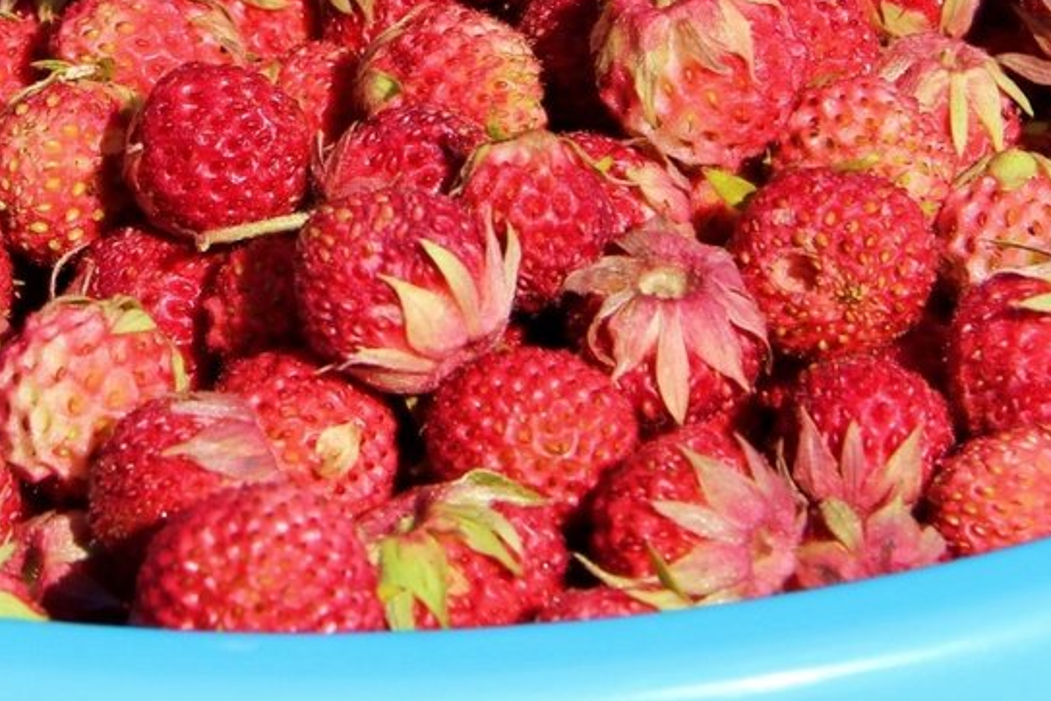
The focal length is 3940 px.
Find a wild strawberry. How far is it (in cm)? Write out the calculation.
Position in the image: (258, 566)
Edge pixels: (140, 566), (370, 568)
Size in the image = sqrt((370 - 140)^2 + (568 - 566)^2) = 230 px
Physical size ≈ 1.5 cm
Depth = focal length * physical size / size in the image = 3940 * 1.5 / 230 = 25.7 cm
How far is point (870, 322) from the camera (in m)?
0.28
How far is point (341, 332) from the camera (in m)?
0.27
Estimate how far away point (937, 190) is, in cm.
28.9
